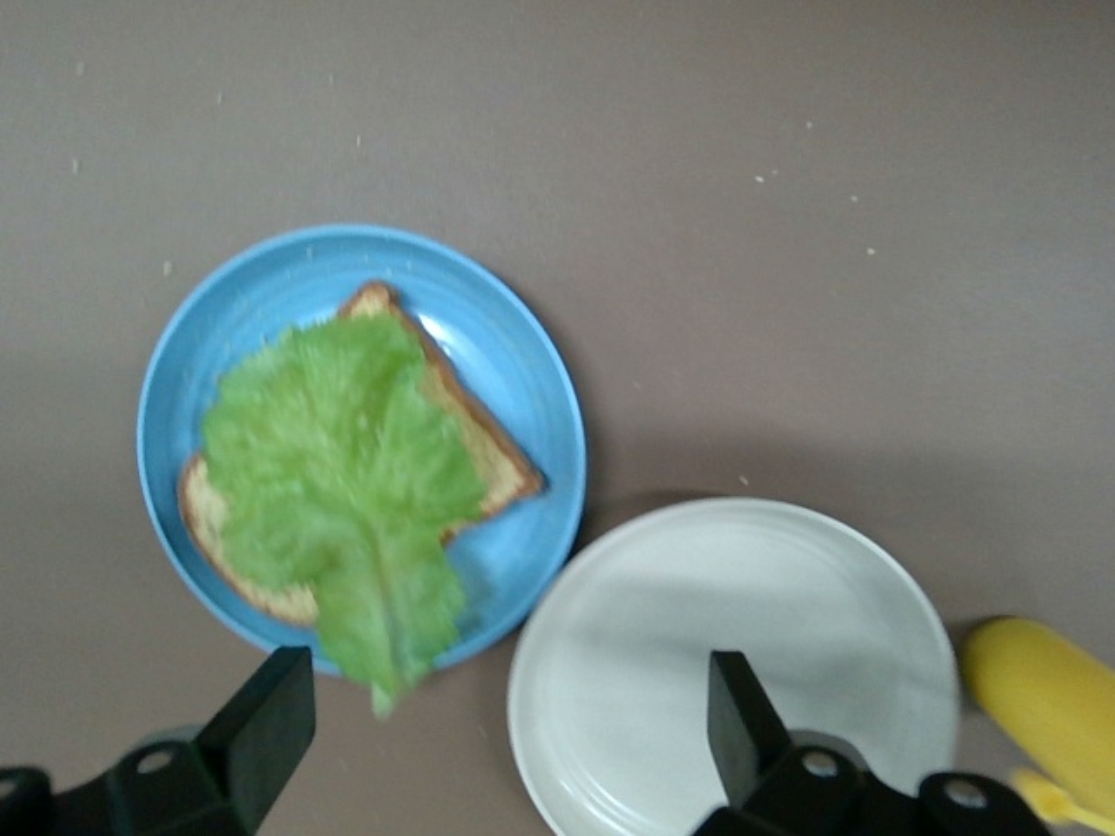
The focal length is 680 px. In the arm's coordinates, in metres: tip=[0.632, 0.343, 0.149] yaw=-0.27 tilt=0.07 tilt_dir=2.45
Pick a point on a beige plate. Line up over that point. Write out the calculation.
Beige plate: at (767, 601)
Where the gripper would land: (552, 529)
Gap right in the image ≈ 0.099 m
Gap up in the image ≈ -0.038 m
Image right, in the arm's axes = (cos(yaw), sin(yaw)) = (cos(-0.27), sin(-0.27)) = (0.964, -0.267)
Image up, in the arm's axes = (-sin(yaw), cos(yaw)) = (0.267, 0.964)
Move = gap right × image right + gap up × image up = 0.099 × (0.964, -0.267) + (-0.038) × (0.267, 0.964) = (0.085, -0.063) m
Target = tip + move = (0.632, 0.343) + (0.085, -0.063) = (0.717, 0.280) m
Distance to move = √(0.085² + (-0.063)²) = 0.106 m
Lined up before the move (within 0.02 m)? 0.106 ≥ 0.02, so no
